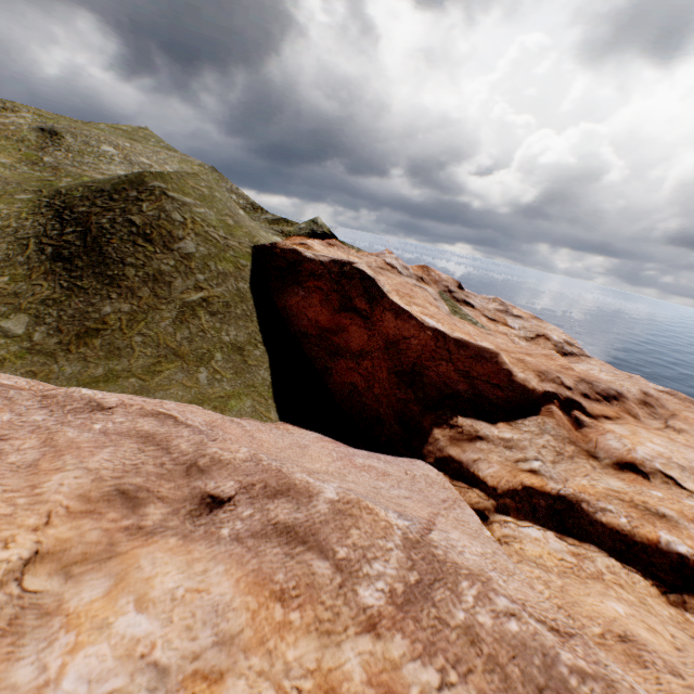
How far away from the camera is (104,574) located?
10094 millimetres

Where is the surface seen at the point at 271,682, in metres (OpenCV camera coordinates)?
(-1.83, 8.13, 8.41)

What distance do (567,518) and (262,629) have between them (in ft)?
54.0

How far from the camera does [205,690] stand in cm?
820

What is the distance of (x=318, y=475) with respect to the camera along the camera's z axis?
14.4m

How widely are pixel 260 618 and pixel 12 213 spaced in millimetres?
30887

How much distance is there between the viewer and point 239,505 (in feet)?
40.6

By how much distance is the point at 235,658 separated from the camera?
8.77 m

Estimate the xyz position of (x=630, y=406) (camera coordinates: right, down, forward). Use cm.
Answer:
(2302, 480, 2817)

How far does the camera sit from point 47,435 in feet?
42.6

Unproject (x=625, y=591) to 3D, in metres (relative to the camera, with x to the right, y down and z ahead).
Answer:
(12.19, 10.71, 15.20)

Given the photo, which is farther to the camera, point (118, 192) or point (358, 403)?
point (118, 192)

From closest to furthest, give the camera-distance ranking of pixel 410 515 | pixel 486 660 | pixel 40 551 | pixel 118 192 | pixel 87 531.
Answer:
pixel 486 660
pixel 40 551
pixel 87 531
pixel 410 515
pixel 118 192

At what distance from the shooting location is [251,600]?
990cm

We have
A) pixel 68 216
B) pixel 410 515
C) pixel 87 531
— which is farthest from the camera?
pixel 68 216

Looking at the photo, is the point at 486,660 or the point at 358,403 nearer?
the point at 486,660

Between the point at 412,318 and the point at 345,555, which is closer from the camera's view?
the point at 345,555

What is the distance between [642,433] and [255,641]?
29.3 m

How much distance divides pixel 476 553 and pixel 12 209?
35.5 m

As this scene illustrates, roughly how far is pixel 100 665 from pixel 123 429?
798cm

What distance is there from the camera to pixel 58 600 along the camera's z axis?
9414 millimetres

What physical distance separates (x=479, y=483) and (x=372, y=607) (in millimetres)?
12288

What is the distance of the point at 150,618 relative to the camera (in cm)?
932
